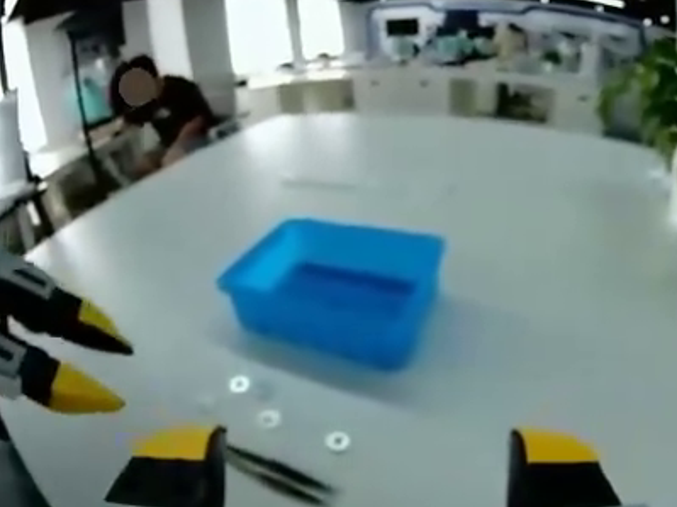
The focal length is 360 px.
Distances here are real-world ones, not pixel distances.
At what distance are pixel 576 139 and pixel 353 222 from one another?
67.5cm

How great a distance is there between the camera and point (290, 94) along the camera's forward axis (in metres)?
2.95

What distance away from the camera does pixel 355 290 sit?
0.35 metres

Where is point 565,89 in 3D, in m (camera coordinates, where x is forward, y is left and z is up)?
(1.887, -1.510, 1.121)

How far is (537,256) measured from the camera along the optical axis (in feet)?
1.18

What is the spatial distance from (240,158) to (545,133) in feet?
2.52

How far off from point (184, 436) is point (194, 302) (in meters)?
0.30

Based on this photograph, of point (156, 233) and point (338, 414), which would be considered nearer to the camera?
point (338, 414)

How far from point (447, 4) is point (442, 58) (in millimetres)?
1034

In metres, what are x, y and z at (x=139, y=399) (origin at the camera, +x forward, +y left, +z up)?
(0.257, 0.172, -0.124)

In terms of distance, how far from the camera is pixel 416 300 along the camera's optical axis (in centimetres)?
25.0

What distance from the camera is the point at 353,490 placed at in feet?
0.61

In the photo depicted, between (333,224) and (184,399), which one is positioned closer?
(184,399)

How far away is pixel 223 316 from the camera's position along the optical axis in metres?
0.34

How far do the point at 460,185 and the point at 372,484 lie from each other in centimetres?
46.4

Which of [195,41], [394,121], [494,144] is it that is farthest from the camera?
[195,41]

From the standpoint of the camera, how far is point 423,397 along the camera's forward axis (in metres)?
0.24

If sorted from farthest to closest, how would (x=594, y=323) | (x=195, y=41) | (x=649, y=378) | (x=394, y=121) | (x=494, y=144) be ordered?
(x=195, y=41) → (x=394, y=121) → (x=494, y=144) → (x=594, y=323) → (x=649, y=378)

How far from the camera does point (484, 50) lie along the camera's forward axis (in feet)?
13.46

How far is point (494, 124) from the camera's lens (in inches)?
33.77

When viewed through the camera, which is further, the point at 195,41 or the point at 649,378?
the point at 195,41

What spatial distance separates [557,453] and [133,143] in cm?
249.4

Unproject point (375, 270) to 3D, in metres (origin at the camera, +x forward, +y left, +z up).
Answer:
(0.354, -0.037, -0.017)
